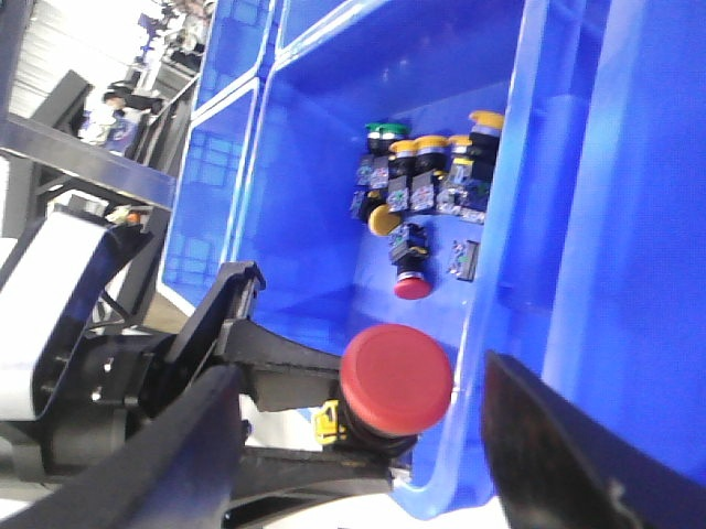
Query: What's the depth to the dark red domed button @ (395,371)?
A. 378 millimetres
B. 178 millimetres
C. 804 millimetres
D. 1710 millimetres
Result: B
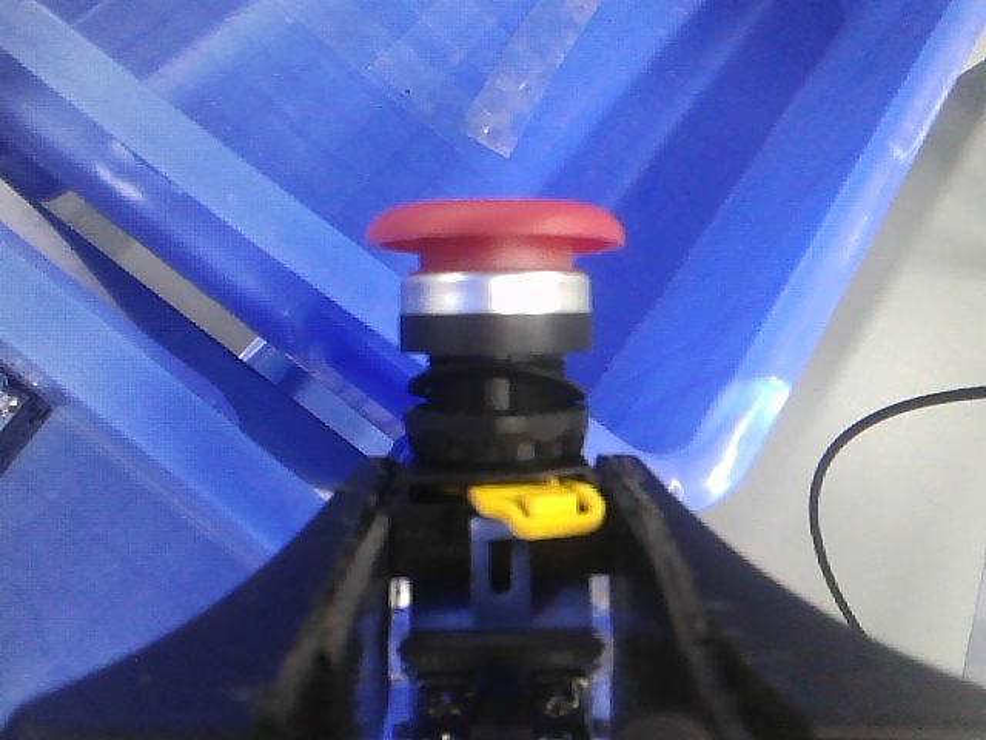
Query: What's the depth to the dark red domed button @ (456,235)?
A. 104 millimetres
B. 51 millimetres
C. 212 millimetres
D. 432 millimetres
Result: A
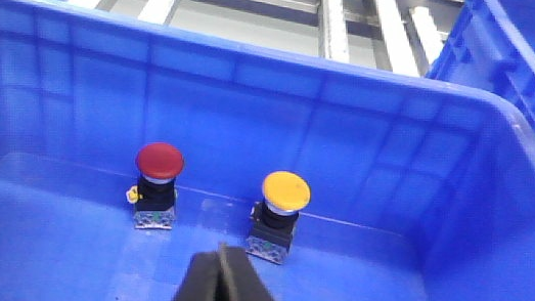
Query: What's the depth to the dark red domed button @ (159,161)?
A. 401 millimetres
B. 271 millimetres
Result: A
